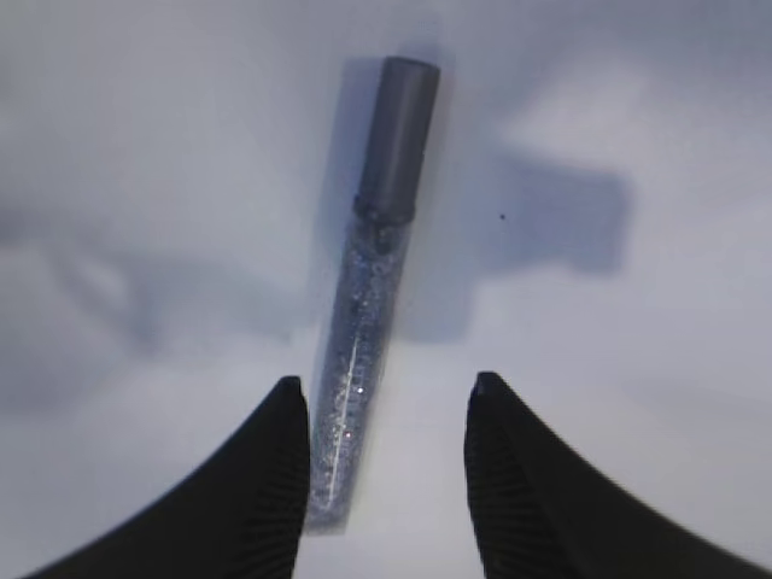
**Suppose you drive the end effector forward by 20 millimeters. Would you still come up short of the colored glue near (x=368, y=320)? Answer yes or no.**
Yes

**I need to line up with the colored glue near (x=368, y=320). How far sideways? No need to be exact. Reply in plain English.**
Around 3 millimeters left.

